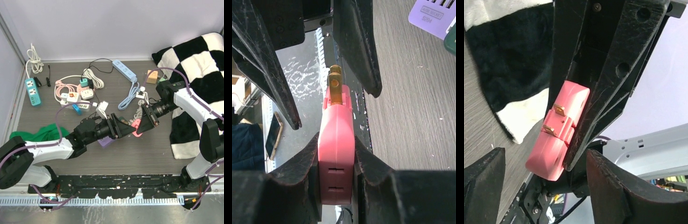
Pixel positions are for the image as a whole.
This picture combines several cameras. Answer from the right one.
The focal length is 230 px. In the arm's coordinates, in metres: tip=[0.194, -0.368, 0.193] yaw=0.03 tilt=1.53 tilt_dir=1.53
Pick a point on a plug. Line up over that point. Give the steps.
Plug: at (559, 132)
Spot straight below the gripper: (544, 152)
Offset right in the picture ≈ -0.014 m (measured parallel to the ground, though from here the point appears right of the landing spot)
Offset up in the picture ≈ 0.002 m
Picture right, in the arm's axes = (cos(yaw), sin(yaw)) = (cos(0.03), sin(0.03)) = (1.000, 0.030)
Picture up, in the arm's axes = (-sin(yaw), cos(yaw)) = (-0.030, 1.000)
Move = offset right * picture right + offset up * picture up = -0.014 * (1.000, 0.030) + 0.002 * (-0.030, 1.000) = (-0.014, 0.002) m
Goal = tip + move = (0.194, -0.368) + (-0.014, 0.002) = (0.180, -0.366) m
Distance to move = sqrt((-0.014)^2 + 0.002^2) = 0.014 m
Already lined up (within 0.02 m)? 0.014 < 0.02, so yes
